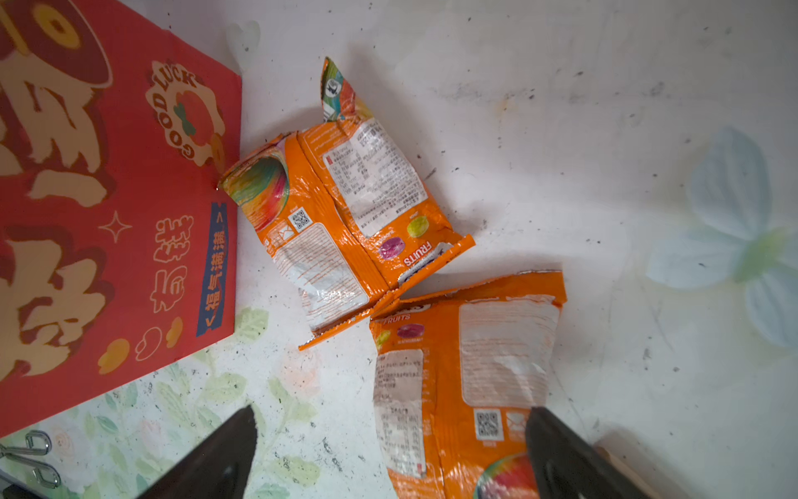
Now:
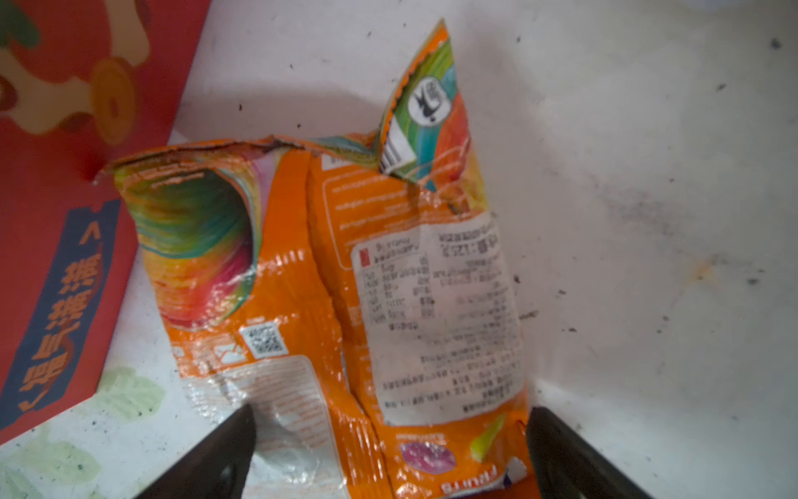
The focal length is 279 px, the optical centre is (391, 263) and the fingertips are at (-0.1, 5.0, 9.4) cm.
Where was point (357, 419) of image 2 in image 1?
[352, 242]
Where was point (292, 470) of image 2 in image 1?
[330, 285]
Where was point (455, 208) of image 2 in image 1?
[357, 122]
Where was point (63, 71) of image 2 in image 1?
[202, 141]
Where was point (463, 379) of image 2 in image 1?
[393, 200]
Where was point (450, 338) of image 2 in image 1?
[380, 184]
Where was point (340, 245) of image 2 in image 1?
[317, 158]
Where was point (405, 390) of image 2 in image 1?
[368, 215]
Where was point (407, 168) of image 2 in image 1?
[332, 115]
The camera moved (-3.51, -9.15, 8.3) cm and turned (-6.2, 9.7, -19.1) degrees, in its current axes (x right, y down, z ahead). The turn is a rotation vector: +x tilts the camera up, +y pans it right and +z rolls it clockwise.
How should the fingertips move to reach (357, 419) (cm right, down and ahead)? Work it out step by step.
In image 1: (352, 242)
Lens distortion: small
Corrected for the turn = (352, 242) rotated by (6.2, -9.7, 19.1) degrees = (317, 190)
Shift in y = 190 - 419 = -229 px
Pixels from centre = 190 - 263 = -73 px
Depth = (focal length * move down - pixels from centre * move ahead) / shift = (279 * (-9.15) - (-73) * 8.3) / (-229) = (-2552.85 - (-605.9)) / (-229) = -1946.95 / (-229) = 8.5 cm
Right of the camera ≈ -1.0 cm
Down from the camera ≈ 4.4 cm
From the fingertips = (right, down, depth) - fingertips = (-1.0, 4.4, 8.5) - (-0.1, 5.0, 9.4) = (-0.9, -0.6, -0.9) cm
Between the fingers? maybe
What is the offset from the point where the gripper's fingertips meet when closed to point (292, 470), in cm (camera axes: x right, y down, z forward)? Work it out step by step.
In image 1: (330, 285)
Lens distortion: small
Corrected for the turn = (330, 285) rotated by (6.2, -9.7, 19.1) degrees = (280, 225)
Shift in y = 225 - 470 = -245 px
Pixels from centre = 225 - 263 = -38 px
Depth = (focal length * move down - pixels from centre * move ahead) / shift = (279 * (-9.15) - (-38) * 8.3) / (-245) = (-2552.85 - (-315.4)) / (-245) = -2237.45 / (-245) = 9.1 cm
Right of the camera ≈ -3.2 cm
Down from the camera ≈ 6.3 cm
From the fingertips = (right, down, depth) - fingertips = (-3.2, 6.3, 9.1) - (-0.1, 5.0, 9.4) = (-3.1, 1.3, -0.3) cm
Between the fingers? maybe
